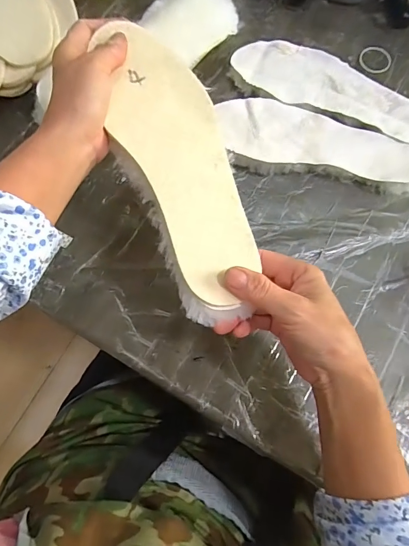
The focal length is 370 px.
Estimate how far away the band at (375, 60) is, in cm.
49.3
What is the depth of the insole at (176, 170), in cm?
29.7
